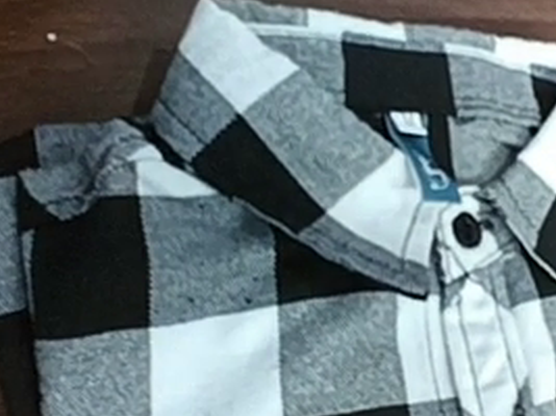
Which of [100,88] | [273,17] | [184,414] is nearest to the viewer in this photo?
[184,414]

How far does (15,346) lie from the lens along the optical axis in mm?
188

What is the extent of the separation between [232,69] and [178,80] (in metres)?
0.016

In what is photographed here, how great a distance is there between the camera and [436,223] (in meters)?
0.209

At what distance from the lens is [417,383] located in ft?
0.664

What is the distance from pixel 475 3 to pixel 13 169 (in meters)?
0.192

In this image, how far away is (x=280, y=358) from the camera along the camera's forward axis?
197 mm

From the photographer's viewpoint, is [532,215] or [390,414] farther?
[532,215]

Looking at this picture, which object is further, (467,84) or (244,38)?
(467,84)

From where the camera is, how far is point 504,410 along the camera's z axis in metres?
0.199

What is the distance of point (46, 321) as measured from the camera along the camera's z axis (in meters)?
0.184

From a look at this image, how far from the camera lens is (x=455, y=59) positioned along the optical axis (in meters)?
0.236

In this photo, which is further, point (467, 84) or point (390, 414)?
point (467, 84)

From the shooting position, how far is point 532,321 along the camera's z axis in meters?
0.216

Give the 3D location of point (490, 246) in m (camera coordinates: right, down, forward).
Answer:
(0.069, 0.013, 0.221)

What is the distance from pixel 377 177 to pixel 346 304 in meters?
0.038

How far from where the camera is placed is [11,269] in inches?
7.58

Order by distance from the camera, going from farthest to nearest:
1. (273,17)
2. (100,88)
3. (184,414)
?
(100,88), (273,17), (184,414)

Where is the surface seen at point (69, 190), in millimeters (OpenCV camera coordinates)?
(-60, -5, 197)

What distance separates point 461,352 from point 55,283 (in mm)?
122

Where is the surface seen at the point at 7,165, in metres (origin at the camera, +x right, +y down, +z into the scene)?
(-0.082, -0.013, 0.202)

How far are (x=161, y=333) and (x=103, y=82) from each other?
0.093 meters

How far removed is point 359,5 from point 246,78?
8.9cm
